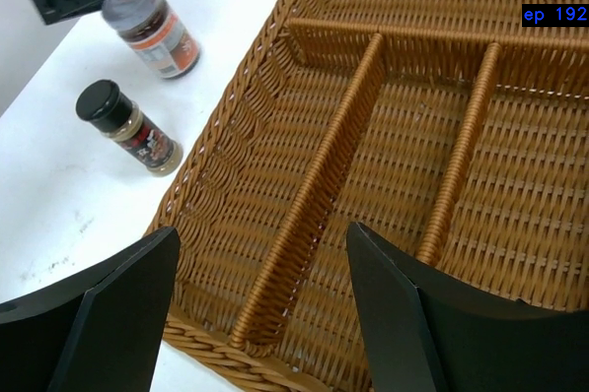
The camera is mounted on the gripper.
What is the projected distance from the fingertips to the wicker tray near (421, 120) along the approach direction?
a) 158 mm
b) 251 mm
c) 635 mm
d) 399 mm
a)

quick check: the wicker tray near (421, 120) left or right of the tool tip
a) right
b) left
a)

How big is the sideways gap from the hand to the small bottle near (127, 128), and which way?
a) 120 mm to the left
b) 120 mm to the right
a)

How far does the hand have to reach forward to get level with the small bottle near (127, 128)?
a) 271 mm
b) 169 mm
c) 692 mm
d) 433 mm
b)

